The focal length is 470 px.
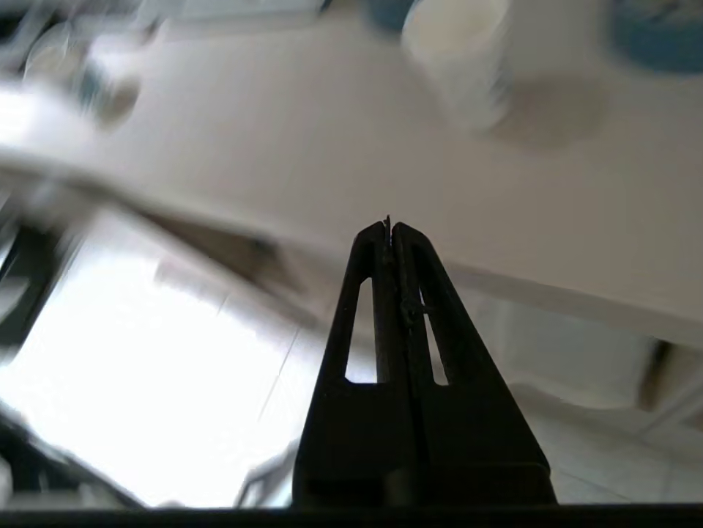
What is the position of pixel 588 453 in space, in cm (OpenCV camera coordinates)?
(52.2, 41.8, 104.4)

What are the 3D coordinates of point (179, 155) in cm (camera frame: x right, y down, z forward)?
(-21.6, -13.5, 59.3)

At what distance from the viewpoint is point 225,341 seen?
5.143 feet

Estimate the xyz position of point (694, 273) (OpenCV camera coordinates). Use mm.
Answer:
(223, 6, 307)

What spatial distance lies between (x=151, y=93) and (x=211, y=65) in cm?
10.6

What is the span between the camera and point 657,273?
1.038ft

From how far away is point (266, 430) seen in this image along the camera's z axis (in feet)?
4.578

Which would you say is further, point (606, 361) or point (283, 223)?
point (606, 361)

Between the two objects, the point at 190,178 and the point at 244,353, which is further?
the point at 244,353

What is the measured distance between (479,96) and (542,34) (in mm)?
121

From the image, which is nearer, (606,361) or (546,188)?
(546,188)

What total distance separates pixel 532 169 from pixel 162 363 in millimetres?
1560

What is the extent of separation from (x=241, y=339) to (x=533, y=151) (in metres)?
1.302

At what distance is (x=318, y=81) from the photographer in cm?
53.6

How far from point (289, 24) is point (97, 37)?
0.433m

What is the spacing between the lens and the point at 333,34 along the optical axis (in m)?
0.558

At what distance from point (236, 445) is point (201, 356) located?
1.077 ft

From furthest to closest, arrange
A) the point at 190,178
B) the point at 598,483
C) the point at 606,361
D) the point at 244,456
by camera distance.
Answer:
the point at 244,456, the point at 598,483, the point at 606,361, the point at 190,178

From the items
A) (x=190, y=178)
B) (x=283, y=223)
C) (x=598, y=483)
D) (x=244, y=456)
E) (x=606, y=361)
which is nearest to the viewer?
(x=283, y=223)

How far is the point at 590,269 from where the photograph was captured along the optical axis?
1.100ft

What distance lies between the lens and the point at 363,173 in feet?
1.494

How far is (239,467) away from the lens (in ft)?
4.585

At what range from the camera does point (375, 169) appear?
0.453m
